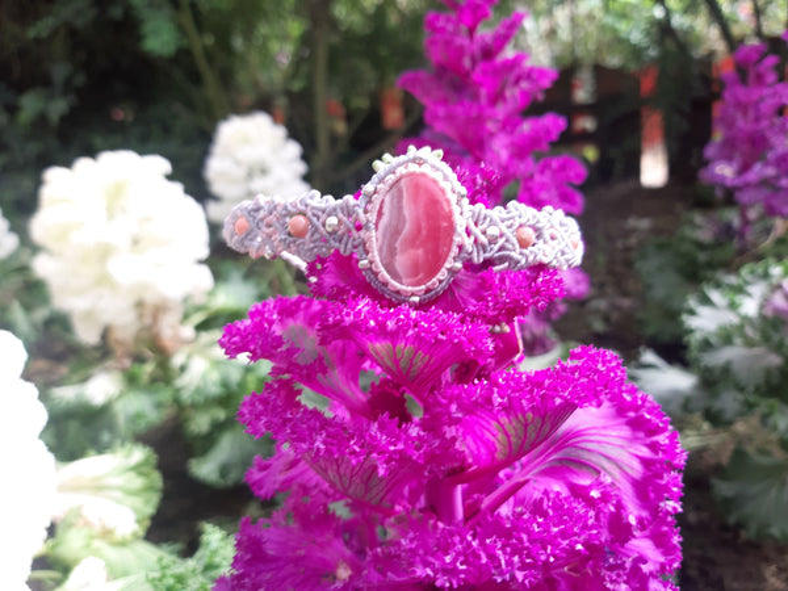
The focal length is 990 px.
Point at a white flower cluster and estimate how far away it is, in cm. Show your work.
Pixel: (120, 246)
Endpoints: (83, 158), (160, 343)
Size in pixels = √((160 − 83)² + (343 − 158)²) = 200 px
True size ≈ 7.6 cm
Depth = focal length × true size ÷ size in pixels = 990 × 7.6 ÷ 200 = 37.6 cm
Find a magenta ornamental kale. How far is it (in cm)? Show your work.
Pixel: (448, 445)
Endpoints: (243, 402), (677, 501)
Size in pixels = √((677 − 243)² + (501 − 402)²) = 445 px
True size ≈ 8.9 cm
Depth = focal length × true size ÷ size in pixels = 990 × 8.9 ÷ 445 = 19.8 cm
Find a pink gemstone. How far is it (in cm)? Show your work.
Pixel: (414, 230)
Endpoints: (410, 286), (419, 172)
Size in pixels = √((419 − 410)² + (286 − 172)²) = 114 px
True size ≈ 2.2 cm
Depth = focal length × true size ÷ size in pixels = 990 × 2.2 ÷ 114 = 19.1 cm
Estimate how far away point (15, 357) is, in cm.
18.4
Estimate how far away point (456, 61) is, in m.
0.351
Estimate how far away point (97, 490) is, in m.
0.303
